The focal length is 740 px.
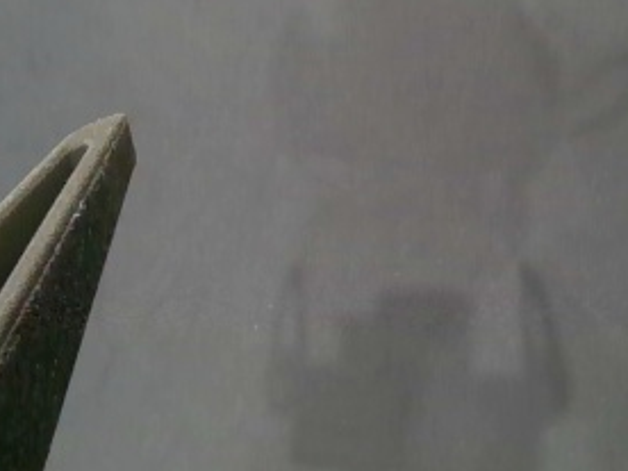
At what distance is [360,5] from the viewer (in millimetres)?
344

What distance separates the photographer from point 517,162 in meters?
0.332

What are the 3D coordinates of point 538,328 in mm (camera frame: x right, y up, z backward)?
(100, -41, -329)

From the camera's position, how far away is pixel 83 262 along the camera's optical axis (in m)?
0.104

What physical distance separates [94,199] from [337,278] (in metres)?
0.239

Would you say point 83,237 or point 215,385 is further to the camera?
point 215,385

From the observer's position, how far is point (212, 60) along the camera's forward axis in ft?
1.155

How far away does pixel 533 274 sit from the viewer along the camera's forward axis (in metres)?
0.330

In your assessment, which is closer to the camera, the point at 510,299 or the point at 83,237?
the point at 83,237

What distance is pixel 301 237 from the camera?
0.344 m

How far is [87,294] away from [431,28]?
270 millimetres

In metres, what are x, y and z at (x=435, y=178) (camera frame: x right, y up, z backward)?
(0.056, 0.026, -0.337)

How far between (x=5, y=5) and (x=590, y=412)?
337 mm

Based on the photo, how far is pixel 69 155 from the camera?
0.368 ft

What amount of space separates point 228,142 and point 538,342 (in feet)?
0.553

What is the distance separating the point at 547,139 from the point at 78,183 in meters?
0.268

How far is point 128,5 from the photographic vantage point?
35.8 cm

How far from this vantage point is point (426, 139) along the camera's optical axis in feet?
1.110

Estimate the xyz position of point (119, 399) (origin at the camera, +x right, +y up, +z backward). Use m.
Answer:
(-0.089, -0.074, -0.352)

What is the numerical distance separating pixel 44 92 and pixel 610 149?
0.270 metres
